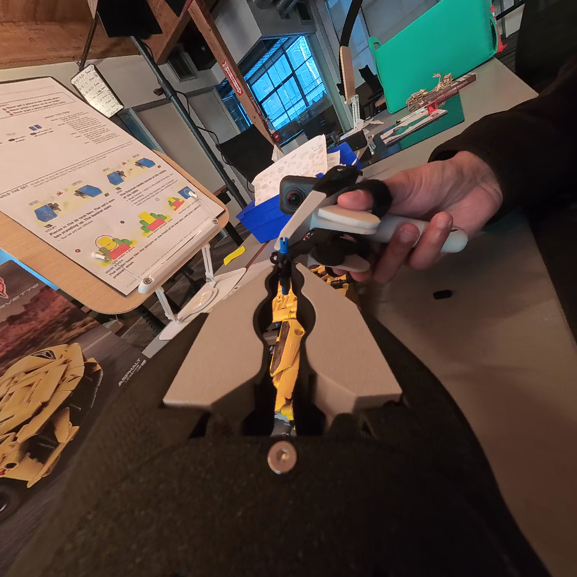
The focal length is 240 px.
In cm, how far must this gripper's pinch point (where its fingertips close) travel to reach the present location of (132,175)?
50.1

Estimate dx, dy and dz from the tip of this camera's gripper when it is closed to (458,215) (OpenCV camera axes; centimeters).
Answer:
(14.7, -4.9, 5.7)

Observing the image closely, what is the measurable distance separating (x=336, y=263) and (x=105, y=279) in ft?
1.263

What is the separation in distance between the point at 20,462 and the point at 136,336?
307.0cm

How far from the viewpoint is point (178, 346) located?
3.14 inches

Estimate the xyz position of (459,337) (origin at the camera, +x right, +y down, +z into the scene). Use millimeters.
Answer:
(140, 40, 198)

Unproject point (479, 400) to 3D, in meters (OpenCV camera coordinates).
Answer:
(0.126, 0.074, 0.160)

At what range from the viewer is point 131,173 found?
484mm

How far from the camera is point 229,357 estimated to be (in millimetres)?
76

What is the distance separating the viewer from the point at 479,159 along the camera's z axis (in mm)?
201

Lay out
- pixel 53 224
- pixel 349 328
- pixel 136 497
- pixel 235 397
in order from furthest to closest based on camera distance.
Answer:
pixel 53 224
pixel 349 328
pixel 235 397
pixel 136 497

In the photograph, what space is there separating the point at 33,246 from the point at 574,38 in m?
1.481

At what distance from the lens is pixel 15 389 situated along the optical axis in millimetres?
301

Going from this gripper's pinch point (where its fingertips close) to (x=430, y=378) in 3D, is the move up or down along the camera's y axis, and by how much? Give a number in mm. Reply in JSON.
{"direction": "down", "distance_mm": 41}

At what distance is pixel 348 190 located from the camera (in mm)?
192

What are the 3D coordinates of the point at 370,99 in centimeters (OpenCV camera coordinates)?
(91.0, -211.1, 270.1)

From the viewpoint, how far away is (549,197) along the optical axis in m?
0.225

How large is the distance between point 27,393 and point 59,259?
0.189m

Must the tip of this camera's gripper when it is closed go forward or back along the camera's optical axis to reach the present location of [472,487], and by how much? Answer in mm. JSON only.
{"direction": "back", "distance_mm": 104}

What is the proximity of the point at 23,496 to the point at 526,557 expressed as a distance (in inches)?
18.39

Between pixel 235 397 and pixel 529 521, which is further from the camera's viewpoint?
pixel 529 521

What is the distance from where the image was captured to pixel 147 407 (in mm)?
62

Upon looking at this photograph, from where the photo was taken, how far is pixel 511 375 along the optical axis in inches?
6.32

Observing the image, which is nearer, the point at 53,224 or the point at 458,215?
the point at 458,215

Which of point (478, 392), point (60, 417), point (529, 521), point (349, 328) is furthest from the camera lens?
point (60, 417)

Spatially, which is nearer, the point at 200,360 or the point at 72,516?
the point at 72,516

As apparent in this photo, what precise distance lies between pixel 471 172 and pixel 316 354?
0.720 ft
